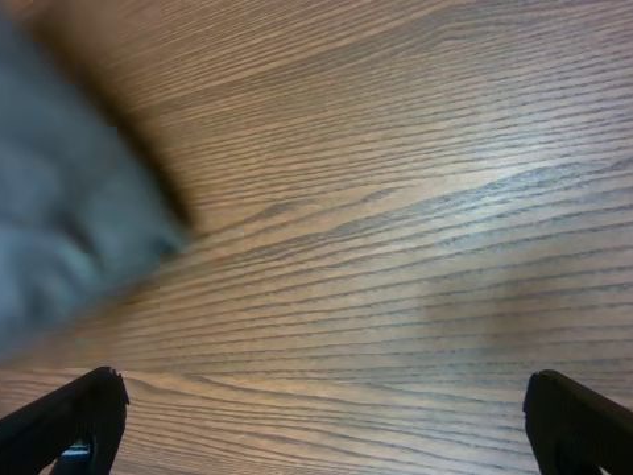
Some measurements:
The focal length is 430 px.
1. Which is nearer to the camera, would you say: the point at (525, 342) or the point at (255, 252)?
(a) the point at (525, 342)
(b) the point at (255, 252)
(a) the point at (525, 342)
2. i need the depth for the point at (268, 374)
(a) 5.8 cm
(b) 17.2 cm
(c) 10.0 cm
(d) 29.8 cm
(d) 29.8 cm
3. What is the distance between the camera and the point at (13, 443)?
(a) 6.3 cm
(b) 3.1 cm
(a) 6.3 cm
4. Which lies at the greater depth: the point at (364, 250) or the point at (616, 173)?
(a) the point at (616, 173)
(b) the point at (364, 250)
(b) the point at (364, 250)
